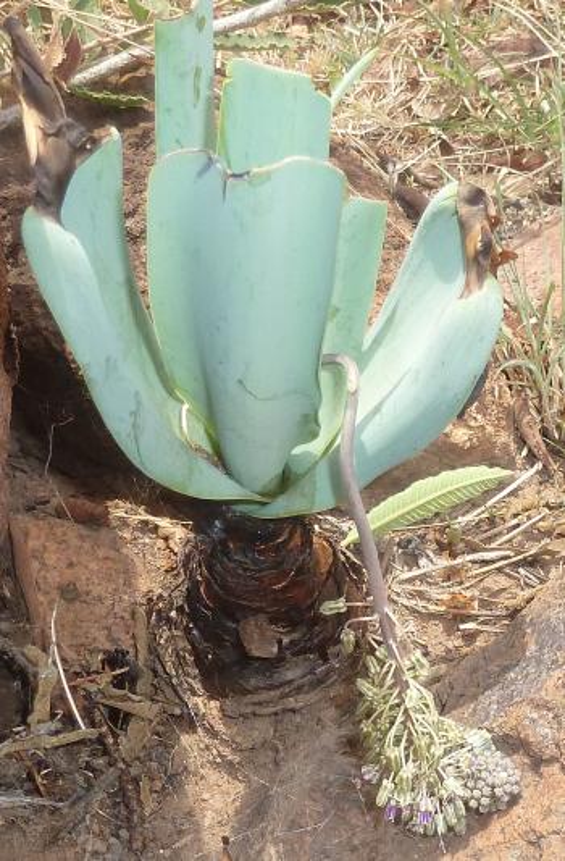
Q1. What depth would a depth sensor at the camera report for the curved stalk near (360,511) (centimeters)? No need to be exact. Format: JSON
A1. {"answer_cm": 71}

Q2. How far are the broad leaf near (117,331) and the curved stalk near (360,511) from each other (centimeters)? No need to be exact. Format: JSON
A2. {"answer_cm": 12}

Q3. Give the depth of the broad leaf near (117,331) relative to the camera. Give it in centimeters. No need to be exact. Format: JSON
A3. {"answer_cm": 70}

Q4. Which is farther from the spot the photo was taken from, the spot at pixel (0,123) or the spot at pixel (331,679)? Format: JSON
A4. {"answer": "spot at pixel (0,123)"}

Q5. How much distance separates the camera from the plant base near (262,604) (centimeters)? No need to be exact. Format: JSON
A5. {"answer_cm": 80}

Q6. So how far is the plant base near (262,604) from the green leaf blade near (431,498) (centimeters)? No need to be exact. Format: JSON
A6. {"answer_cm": 10}

